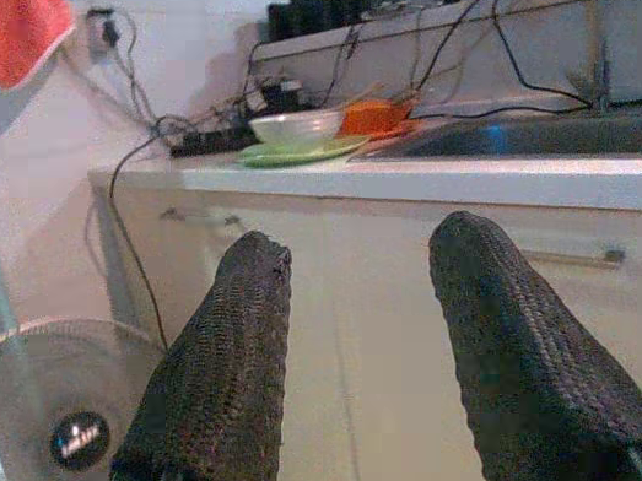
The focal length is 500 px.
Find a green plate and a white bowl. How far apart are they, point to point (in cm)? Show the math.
Green plate: at (258, 156), depth ≈ 78.5 cm
White bowl: at (307, 128), depth ≈ 77.4 cm
Offset across the image ≈ 8.9 cm
Depth offset = 78.5 - 77.4 = 1.1 cm
Straight-line distance = sqrt(offset across the image^2 + depth offset^2) = sqrt(8.9^2 + 1.1^2) = 9.0 cm
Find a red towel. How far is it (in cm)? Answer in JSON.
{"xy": [23, 20], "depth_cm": 85.6}
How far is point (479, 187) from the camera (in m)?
0.535
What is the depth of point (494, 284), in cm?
7.6
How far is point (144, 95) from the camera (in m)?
1.149
